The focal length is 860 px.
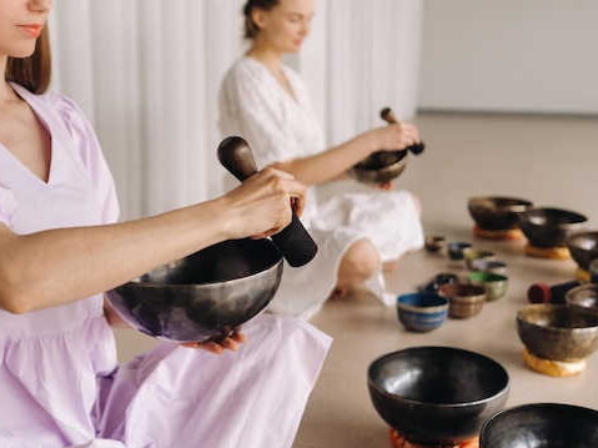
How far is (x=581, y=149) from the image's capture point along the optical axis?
6.41 meters

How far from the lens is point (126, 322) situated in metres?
1.42

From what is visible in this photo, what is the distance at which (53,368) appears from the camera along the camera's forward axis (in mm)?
1366

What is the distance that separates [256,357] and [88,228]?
0.49 meters

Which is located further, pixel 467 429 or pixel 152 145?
pixel 152 145

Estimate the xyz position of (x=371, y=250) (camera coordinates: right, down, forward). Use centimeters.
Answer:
(24, 9, 289)

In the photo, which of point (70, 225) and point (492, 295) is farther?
point (492, 295)

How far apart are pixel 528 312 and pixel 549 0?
6722mm

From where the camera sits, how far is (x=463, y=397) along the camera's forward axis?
6.66 feet

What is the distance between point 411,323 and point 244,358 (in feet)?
4.02

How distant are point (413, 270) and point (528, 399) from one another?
119cm

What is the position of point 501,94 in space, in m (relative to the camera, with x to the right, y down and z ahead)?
(2.04, -1.31, 8.74)

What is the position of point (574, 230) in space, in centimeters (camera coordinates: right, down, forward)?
(107, 2, 338)

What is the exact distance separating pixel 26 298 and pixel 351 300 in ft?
6.53

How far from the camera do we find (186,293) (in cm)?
124

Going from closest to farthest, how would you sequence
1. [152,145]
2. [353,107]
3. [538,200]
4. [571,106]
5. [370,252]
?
[370,252] → [152,145] → [538,200] → [353,107] → [571,106]

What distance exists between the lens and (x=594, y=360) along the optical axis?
8.10 feet

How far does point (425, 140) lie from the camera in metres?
6.86

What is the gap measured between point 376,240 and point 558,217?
859 millimetres

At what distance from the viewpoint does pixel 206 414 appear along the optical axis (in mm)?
1475

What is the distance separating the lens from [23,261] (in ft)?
3.55

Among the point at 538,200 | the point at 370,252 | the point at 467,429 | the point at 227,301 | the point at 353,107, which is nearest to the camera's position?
the point at 227,301

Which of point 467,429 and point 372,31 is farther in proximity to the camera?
point 372,31
